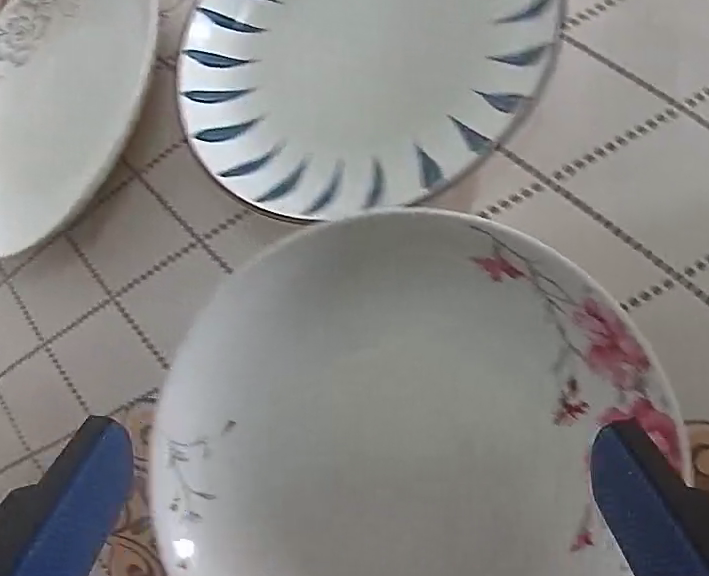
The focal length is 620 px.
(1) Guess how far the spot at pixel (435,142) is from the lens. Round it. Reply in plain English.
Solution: Maybe 24 centimeters.
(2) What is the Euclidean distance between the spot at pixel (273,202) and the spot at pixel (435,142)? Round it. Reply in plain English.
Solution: Close to 7 centimeters.
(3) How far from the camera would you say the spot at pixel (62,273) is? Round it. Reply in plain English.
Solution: About 31 centimeters.
